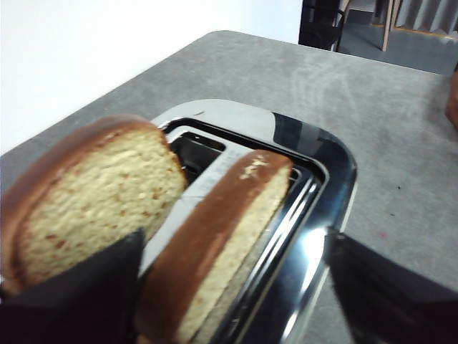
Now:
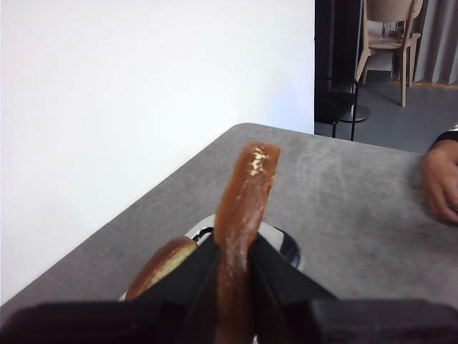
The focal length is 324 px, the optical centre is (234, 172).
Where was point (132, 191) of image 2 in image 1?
[67, 97]
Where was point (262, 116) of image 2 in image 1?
[244, 29]
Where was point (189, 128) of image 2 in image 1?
[151, 21]
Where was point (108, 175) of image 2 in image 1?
[27, 66]
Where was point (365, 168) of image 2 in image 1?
[378, 87]
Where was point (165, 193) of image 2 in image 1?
[116, 104]
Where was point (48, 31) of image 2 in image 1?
out of view
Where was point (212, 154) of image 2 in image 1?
[181, 62]
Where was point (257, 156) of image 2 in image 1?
moved
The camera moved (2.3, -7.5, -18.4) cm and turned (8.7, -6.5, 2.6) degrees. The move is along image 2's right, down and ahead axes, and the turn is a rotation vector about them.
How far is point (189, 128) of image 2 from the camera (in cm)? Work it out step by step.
In image 1: (151, 21)
Lens distortion: small
With the camera's turn undone = (151, 21) rotated by (-8.7, 6.5, -2.6) degrees = (188, 83)
Shift in y = 83 - 128 = -45 px
Pixels from centre = 83 - 172 = -89 px
Depth = (focal length · move down - pixels from centre · move ahead) / shift = (324 · (-7.5) - (-89) · (-18.4)) / (-45) = (-2430 - 1637.6) / (-45) = -4067.6 / (-45) = 90.4 cm
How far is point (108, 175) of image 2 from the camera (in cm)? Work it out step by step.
In image 1: (27, 66)
Lens distortion: small
With the camera's turn undone = (27, 66) rotated by (-8.7, 6.5, -2.6) degrees = (78, 131)
Shift in y = 131 - 175 = -44 px
Pixels from centre = 131 - 172 = -41 px
Depth = (focal length · move down - pixels from centre · move ahead) / shift = (324 · (-7.5) - (-41) · (-18.4)) / (-44) = (-2430 - 754.4) / (-44) = -3184.4 / (-44) = 72.4 cm
